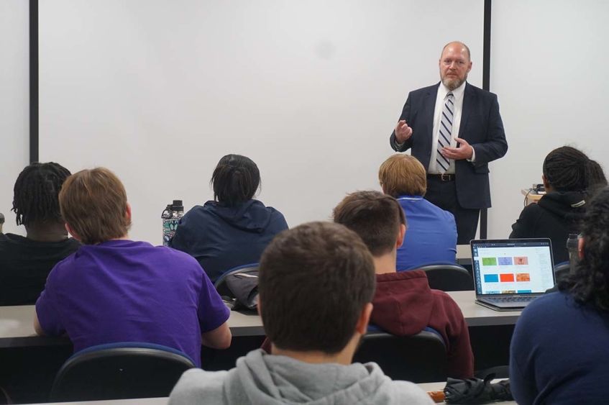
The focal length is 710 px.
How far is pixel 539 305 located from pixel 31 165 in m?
1.98

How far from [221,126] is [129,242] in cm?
327

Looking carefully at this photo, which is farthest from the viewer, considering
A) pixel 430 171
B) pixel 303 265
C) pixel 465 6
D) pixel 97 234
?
pixel 465 6

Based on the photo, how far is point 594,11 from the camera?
5.99 metres

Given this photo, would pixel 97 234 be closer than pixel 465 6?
Yes

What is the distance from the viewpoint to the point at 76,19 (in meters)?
4.95

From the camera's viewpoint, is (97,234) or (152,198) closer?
(97,234)

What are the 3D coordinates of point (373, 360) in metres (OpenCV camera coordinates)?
(0.19, 0.44, 1.99)

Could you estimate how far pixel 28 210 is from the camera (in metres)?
2.55

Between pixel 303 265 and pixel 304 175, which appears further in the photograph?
pixel 304 175

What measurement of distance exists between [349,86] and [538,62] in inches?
66.6

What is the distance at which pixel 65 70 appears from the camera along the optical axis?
4973mm

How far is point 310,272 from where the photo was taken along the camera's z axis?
1.03 metres

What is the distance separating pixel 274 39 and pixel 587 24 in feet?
8.92

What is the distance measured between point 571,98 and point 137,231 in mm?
3754

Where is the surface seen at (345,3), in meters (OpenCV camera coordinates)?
(0.31, -1.51, 5.39)

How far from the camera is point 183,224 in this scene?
10.6ft

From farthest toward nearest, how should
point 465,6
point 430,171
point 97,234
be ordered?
point 465,6 → point 430,171 → point 97,234

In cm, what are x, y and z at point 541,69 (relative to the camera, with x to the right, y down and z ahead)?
(199, -111, 593)

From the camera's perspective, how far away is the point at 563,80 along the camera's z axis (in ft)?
19.7

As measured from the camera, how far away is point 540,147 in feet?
19.5

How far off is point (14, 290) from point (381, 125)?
3.55 metres

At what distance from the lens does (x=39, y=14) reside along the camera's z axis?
490 cm
